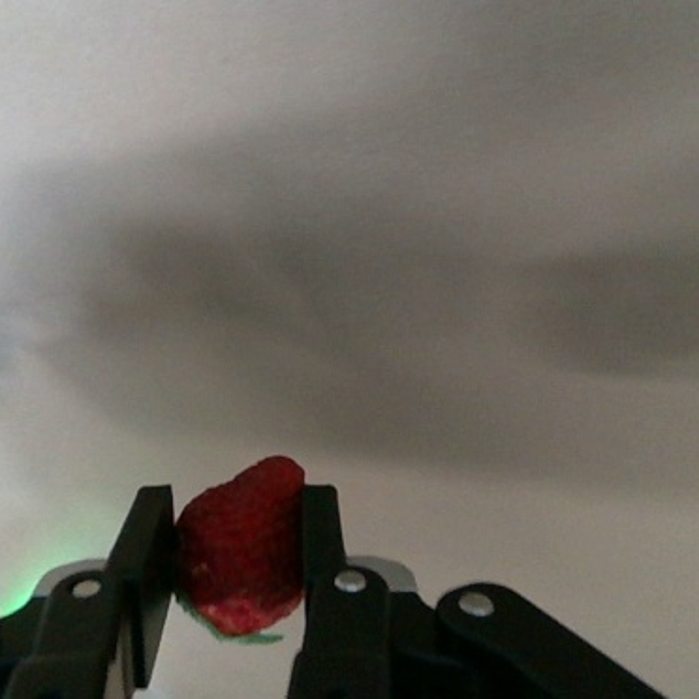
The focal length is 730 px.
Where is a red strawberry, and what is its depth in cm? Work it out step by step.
Pixel: (239, 528)
Opposite edges: (238, 634), (241, 474)
Span in the image = sqrt((241 - 238)^2 + (634 - 474)^2) = 160 px
True span ≈ 3.1 cm
Depth = focal length * true span / span in the image = 730 * 3.1 / 160 = 14.1 cm
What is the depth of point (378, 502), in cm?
28.6
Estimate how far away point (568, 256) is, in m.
0.183
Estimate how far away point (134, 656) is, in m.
0.123
